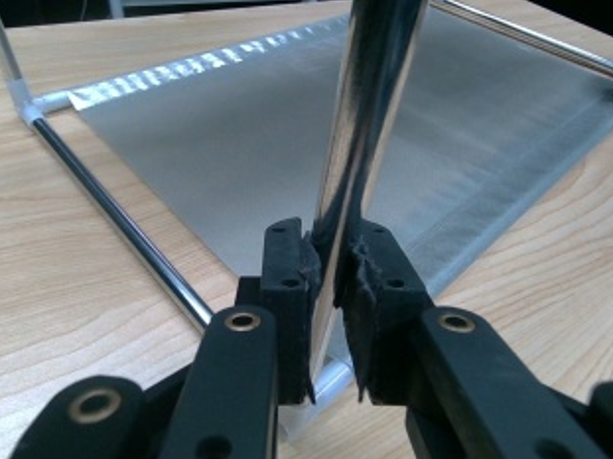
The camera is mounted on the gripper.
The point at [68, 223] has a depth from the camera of 8.3 in.
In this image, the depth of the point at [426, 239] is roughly 9.4 in.
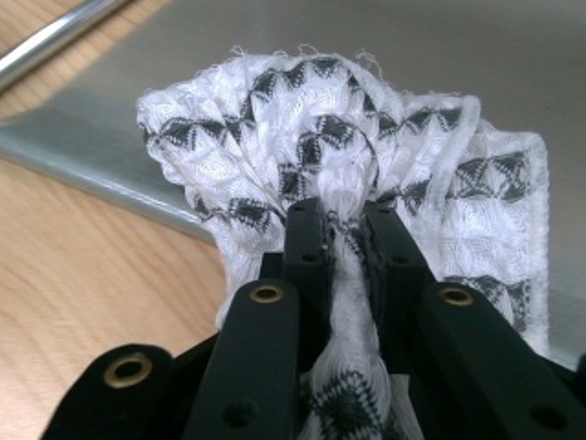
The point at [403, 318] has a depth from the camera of 3.0 in.
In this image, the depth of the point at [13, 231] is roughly 5.2 in.
